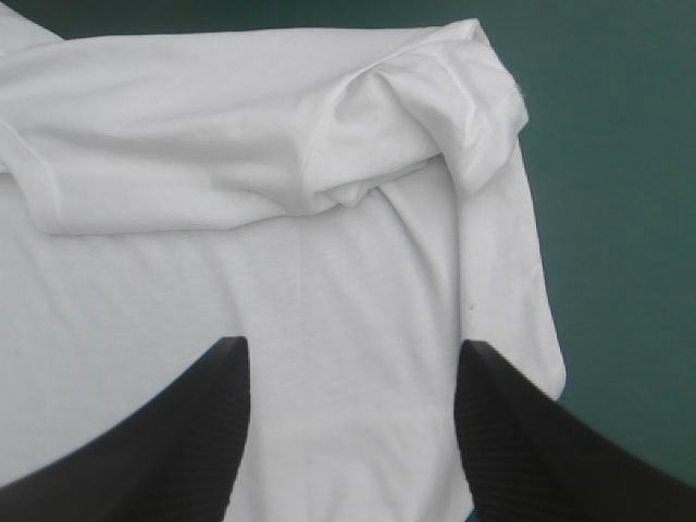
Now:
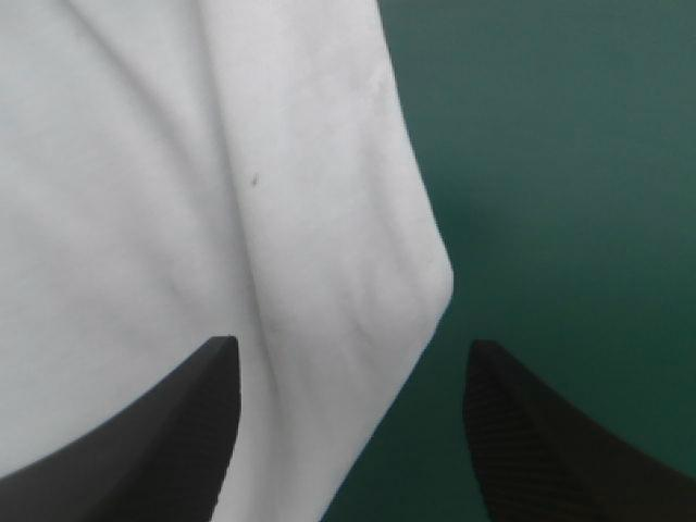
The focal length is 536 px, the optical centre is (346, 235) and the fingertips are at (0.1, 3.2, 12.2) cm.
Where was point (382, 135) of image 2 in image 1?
[534, 297]
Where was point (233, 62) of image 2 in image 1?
[470, 255]
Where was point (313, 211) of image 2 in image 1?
[497, 327]
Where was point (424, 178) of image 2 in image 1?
[554, 322]
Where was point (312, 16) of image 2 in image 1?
[507, 241]
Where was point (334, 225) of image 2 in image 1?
[506, 336]
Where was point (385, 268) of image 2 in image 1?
[530, 363]
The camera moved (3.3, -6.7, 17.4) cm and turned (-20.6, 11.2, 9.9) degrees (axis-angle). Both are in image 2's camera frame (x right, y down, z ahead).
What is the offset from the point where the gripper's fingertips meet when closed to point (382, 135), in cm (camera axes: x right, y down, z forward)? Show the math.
In image 1: (534, 297)
Lens distortion: small
Without the rotation = (534, 297) rotated by (20.6, -11.2, -9.9) degrees = (417, 79)
Disparity in y = 79 - 135 = -56 px
Pixels from centre = 79 - 235 = -156 px
Depth = (focal length × move down - pixels from centre × move ahead) / disparity = (536 × (-6.7) - (-156) × 17.4) / (-56) = (-3591.2 - (-2714.4)) / (-56) = -876.8 / (-56) = 15.7 cm
Right of the camera = (x - centre x) × depth / focal length = (382 - 346) × 15.7 / 536 = 1.1 cm
Down from the camera = (y - centre y) × depth / focal length = (135 - 235) × 15.7 / 536 = -2.9 cm
Offset = (right, down, depth) - fingertips = (1.1, -2.9, 15.7) - (0.1, 3.2, 12.2) = (1.0, -6.1, 3.5) cm
Would the fingertips close on that exact spot? no
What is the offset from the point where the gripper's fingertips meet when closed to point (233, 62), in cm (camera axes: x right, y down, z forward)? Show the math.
In image 1: (470, 255)
Lens distortion: small
Without the rotation = (470, 255) rotated by (20.6, -11.2, -9.9) degrees = (351, 45)
Disparity in x = 351 - 233 = 118 px
Pixels from centre = 351 - 346 = 5 px
Depth = (focal length × move right - pixels from centre × move ahead) / disparity = (536 × 3.3 - 5 × 17.4) / 118 = (1768.8 - 87) / 118 = 1681.8 / 118 = 14.3 cm
Right of the camera = (x - centre x) × depth / focal length = (233 - 346) × 14.3 / 536 = -3.0 cm
Down from the camera = (y - centre y) × depth / focal length = (62 - 235) × 14.3 / 536 = -4.6 cm
Offset = (right, down, depth) - fingertips = (-3.0, -4.6, 14.3) - (0.1, 3.2, 12.2) = (-3.1, -7.8, 2.1) cm
Would the fingertips close on that exact spot? no
